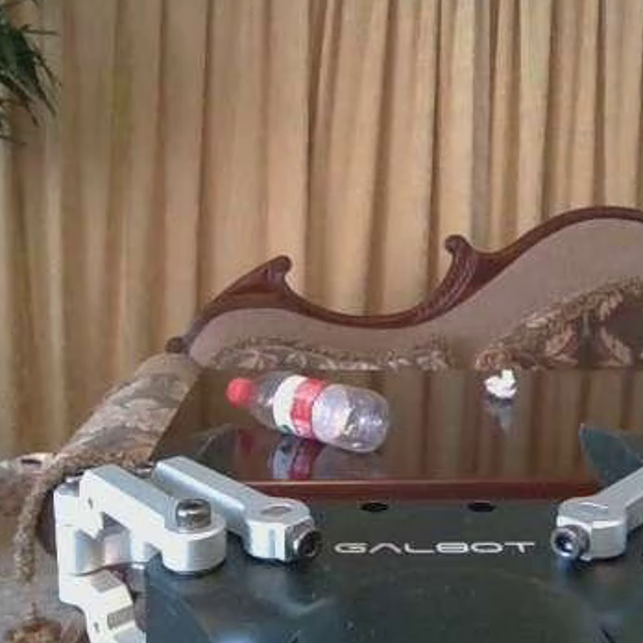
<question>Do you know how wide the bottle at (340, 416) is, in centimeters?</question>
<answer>6 cm</answer>
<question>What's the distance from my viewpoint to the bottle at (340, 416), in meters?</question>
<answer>0.76 m</answer>
